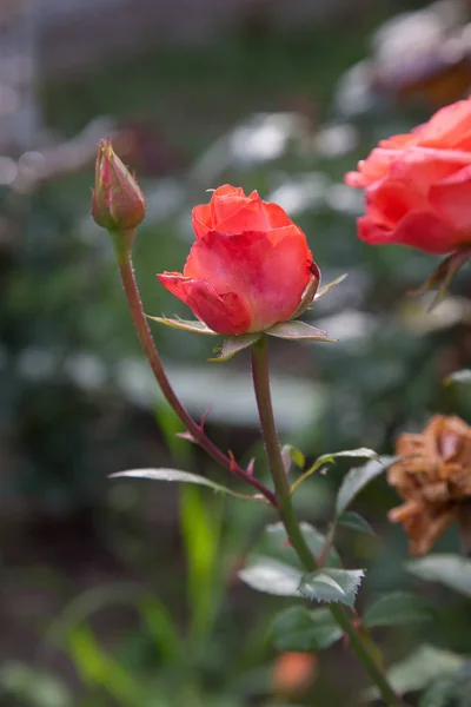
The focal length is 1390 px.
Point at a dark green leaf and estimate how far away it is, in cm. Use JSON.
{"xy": [180, 480], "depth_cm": 48.5}
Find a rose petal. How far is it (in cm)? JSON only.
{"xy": [256, 270], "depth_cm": 46.3}
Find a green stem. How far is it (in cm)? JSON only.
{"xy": [163, 376], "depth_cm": 47.0}
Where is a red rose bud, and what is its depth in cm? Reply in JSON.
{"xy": [244, 265], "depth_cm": 46.4}
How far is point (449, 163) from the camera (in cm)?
49.9
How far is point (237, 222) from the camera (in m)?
0.465
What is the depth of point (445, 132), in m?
0.509
